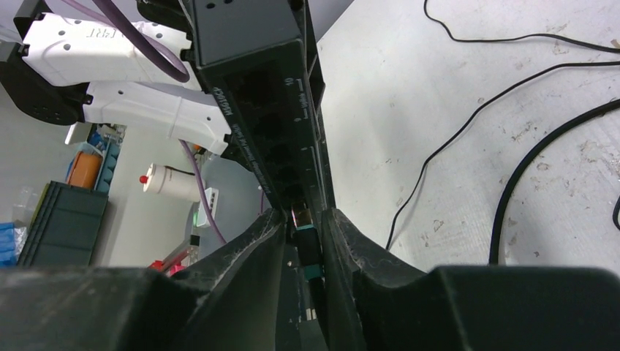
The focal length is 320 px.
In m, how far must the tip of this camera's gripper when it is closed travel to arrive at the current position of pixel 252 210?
0.556

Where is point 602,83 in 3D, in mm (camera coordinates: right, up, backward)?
(245, 76, -260)

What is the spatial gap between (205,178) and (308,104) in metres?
0.974

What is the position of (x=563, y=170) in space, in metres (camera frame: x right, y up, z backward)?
(0.216, 0.004, -0.265)

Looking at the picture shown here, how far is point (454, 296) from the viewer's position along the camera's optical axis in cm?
3.1

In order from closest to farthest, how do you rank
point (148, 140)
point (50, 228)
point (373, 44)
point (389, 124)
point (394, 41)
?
point (389, 124) → point (394, 41) → point (373, 44) → point (50, 228) → point (148, 140)

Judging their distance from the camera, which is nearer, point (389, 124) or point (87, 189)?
point (389, 124)

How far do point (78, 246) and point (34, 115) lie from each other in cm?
198.0

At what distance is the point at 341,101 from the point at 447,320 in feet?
1.766

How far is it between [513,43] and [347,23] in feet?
1.112

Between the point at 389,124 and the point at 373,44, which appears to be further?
the point at 373,44

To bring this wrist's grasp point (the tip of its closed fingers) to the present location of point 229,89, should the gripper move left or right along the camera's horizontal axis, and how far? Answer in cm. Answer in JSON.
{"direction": "left", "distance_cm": 1.8}

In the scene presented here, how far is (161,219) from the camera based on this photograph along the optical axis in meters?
2.404

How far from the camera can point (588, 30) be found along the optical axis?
279mm

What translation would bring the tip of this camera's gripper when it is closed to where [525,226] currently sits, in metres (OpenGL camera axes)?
(0.194, -0.027, -0.126)

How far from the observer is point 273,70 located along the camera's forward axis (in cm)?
8.1

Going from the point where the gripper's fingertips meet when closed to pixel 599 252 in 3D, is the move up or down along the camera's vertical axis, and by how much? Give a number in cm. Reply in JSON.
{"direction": "down", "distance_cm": 4.0}

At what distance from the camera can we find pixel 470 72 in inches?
14.24

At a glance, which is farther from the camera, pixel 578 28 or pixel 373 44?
pixel 373 44

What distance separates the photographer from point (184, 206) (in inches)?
100.51

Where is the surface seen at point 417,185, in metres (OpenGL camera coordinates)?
(0.130, -0.012, -0.377)

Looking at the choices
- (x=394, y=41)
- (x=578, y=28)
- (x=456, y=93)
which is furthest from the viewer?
(x=394, y=41)

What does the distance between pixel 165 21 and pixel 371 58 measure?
1.079 ft

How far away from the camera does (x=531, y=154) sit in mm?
286

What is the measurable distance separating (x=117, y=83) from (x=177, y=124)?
0.300 ft

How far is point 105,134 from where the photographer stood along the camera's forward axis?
2549 millimetres

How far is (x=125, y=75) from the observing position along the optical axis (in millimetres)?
362
